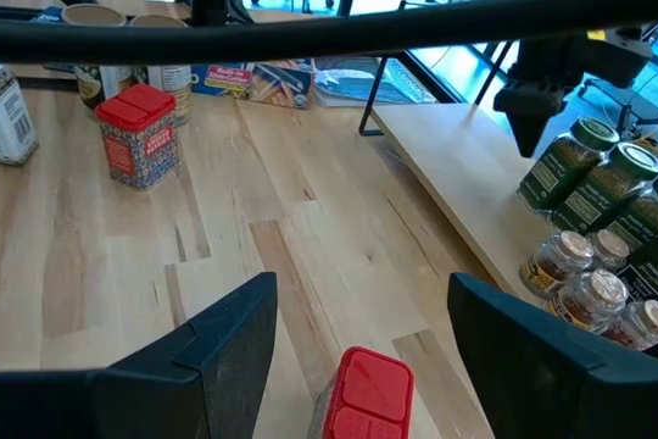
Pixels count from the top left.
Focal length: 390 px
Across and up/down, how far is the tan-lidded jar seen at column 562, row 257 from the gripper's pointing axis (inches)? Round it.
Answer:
The gripper should go 8 inches right and 4 inches down.
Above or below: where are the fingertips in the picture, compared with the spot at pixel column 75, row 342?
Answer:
The fingertips appear above the spot at pixel column 75, row 342 in the picture.
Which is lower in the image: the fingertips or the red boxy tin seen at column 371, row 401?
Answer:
In the image, the red boxy tin seen at column 371, row 401 appears lower than the fingertips.
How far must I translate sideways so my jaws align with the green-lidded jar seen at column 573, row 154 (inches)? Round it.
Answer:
Estimate: 10 inches right.
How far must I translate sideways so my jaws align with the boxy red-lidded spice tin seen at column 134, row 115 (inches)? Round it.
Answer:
Estimate: 7 inches left.
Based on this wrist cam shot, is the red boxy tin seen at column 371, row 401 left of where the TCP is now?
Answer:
No.
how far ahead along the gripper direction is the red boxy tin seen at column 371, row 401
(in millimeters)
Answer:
Approximately 83 millimeters.
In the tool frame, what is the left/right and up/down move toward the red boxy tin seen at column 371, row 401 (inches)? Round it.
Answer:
The in-plane displacement from the gripper axis to the red boxy tin seen at column 371, row 401 amounts to 1 inch right and 5 inches down.
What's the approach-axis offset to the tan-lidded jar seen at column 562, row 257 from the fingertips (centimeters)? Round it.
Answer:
It's 21 centimeters.
